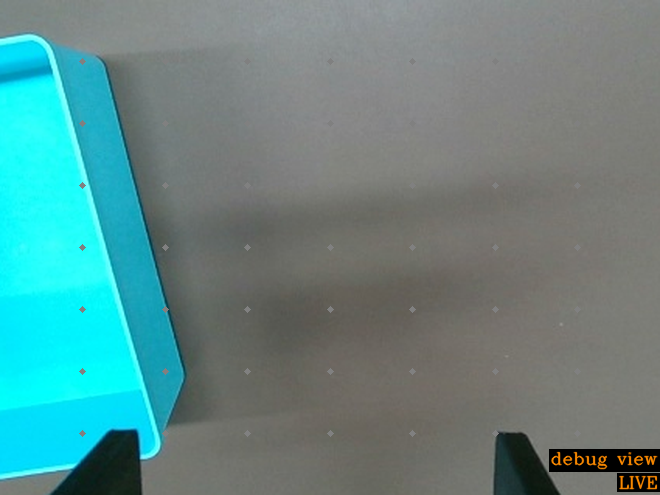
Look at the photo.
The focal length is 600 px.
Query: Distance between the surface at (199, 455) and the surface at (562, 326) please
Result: about 36.4 cm
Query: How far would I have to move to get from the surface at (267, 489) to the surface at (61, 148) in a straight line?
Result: about 37.2 cm
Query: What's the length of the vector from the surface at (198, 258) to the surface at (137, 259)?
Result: about 6.1 cm
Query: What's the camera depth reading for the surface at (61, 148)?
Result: about 51.4 cm
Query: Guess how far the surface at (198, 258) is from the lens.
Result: about 53.7 cm
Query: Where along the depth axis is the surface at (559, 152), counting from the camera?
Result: about 49.6 cm
